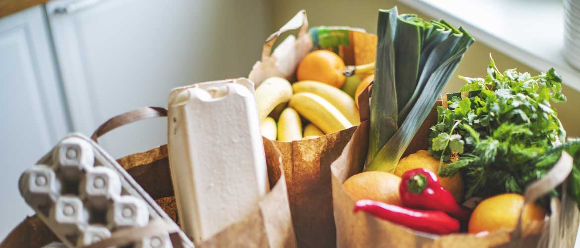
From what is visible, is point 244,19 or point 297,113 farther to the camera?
point 244,19

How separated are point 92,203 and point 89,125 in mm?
956

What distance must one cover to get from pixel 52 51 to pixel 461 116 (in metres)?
1.09

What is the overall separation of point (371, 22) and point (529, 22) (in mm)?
439

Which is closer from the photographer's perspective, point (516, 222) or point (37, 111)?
point (516, 222)

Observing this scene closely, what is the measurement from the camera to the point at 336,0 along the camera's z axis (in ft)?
5.11

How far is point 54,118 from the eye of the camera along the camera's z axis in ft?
4.42

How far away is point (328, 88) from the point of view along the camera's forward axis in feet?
3.28

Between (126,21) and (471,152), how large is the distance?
3.61 ft

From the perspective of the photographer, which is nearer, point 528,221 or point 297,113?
point 528,221

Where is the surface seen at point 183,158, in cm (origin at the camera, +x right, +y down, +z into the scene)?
(-15, 5, 65)

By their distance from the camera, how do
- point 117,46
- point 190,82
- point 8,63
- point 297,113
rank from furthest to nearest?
point 190,82
point 117,46
point 8,63
point 297,113

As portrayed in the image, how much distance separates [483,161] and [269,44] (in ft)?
1.77

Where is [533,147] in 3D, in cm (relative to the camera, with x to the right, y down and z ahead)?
(33, 3, 64)

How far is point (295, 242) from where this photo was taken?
2.28 ft

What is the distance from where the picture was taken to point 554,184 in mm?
514

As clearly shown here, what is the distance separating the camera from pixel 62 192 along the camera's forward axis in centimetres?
57

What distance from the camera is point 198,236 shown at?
66 cm

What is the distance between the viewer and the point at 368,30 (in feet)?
4.79

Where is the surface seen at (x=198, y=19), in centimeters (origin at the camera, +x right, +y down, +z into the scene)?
(-31, -36, 161)

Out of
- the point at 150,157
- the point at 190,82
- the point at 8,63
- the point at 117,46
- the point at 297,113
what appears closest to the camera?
the point at 150,157

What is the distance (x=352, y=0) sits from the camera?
1.48 metres

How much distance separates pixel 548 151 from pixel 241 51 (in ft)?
4.29
